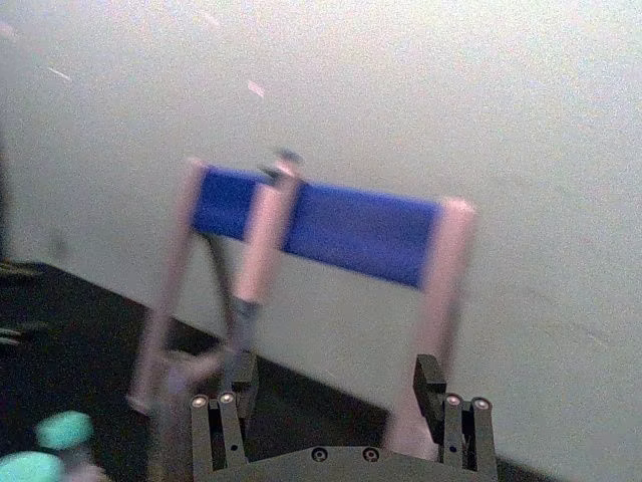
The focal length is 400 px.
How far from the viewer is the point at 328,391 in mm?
504

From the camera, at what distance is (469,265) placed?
40.9 cm

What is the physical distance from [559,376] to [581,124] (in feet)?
0.781

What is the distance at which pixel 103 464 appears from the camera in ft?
1.186

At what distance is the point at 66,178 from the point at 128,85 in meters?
0.254

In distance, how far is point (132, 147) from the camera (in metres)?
0.638

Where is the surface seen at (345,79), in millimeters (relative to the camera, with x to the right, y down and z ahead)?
(30, -182, 444)

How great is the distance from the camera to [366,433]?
0.435 meters

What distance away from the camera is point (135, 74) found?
60.5 centimetres

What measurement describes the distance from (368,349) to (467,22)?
0.369 m

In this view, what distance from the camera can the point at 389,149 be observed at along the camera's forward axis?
433mm

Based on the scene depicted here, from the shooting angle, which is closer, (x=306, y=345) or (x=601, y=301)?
(x=601, y=301)

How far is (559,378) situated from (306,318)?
0.290 m

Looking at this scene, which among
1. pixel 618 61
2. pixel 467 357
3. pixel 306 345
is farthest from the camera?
pixel 306 345

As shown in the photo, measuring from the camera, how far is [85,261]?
763 mm

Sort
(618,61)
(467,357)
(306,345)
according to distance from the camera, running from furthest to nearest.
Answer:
(306,345), (467,357), (618,61)

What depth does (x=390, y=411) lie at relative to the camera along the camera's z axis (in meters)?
0.478

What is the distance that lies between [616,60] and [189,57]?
0.495 meters

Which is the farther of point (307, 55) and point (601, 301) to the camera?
point (307, 55)

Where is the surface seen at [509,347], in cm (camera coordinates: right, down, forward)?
(19.4, 10.9, 40.1)

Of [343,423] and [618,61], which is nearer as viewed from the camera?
[618,61]

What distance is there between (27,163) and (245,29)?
60.1 centimetres

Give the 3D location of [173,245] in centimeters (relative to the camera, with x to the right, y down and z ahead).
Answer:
(-15.7, 0.4, 42.5)
